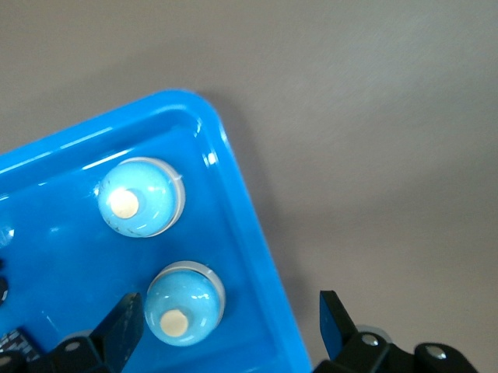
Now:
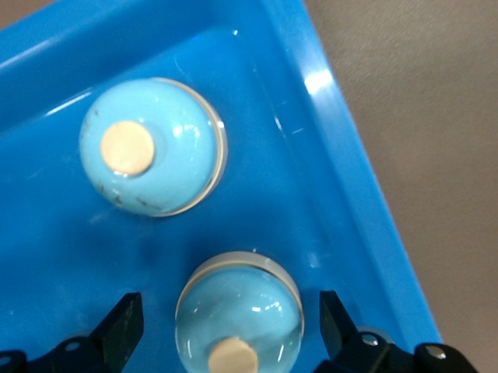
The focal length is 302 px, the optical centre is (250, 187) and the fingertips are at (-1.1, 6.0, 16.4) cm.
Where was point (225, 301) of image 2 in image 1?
[175, 289]
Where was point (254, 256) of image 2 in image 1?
[196, 264]
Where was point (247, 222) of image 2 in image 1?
[194, 243]
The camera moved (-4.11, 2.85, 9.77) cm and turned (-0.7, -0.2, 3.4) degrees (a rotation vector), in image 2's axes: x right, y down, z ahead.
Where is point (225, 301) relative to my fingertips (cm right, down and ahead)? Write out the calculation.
In image 1: (175, 289)
Lens distortion: small
With the camera's turn undone = (175, 289) rotated by (0.7, 0.2, -3.4) degrees = (182, 289)
Shift in x = 182 - 225 = -43 px
Pixels from centre = 182 - 250 = -68 px
Depth = (focal length * move right - pixels from centre * move ahead) / shift = (302 * (-4.11) - (-68) * 9.77) / (-43) = (-1241.22 - (-664.36)) / (-43) = -576.86 / (-43) = 13.4 cm
Right of the camera = (x - centre x) * depth / focal length = (225 - 250) * 13.4 / 302 = -1.1 cm
Down from the camera = (y - centre y) * depth / focal length = (301 - 187) * 13.4 / 302 = 5.1 cm
Offset = (right, down, depth) - fingertips = (-1.1, 5.1, 13.4) - (-1.1, 6.0, 16.4) = (0.0, -0.9, -3.0) cm
Between the fingers? maybe
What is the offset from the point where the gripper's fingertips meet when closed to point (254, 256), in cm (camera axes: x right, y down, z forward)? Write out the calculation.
In image 1: (196, 264)
Lens distortion: small
With the camera's turn undone = (196, 264) rotated by (0.7, 0.2, -3.4) degrees = (202, 263)
Shift in x = 202 - 254 = -52 px
Pixels from centre = 202 - 250 = -48 px
Depth = (focal length * move right - pixels from centre * move ahead) / shift = (302 * (-4.11) - (-48) * 9.77) / (-52) = (-1241.22 - (-468.96)) / (-52) = -772.26 / (-52) = 14.9 cm
Right of the camera = (x - centre x) * depth / focal length = (254 - 250) * 14.9 / 302 = 0.2 cm
Down from the camera = (y - centre y) * depth / focal length = (256 - 187) * 14.9 / 302 = 3.4 cm
Offset = (right, down, depth) - fingertips = (0.2, 3.4, 14.9) - (-1.1, 6.0, 16.4) = (1.3, -2.6, -1.5) cm
Between the fingers? no
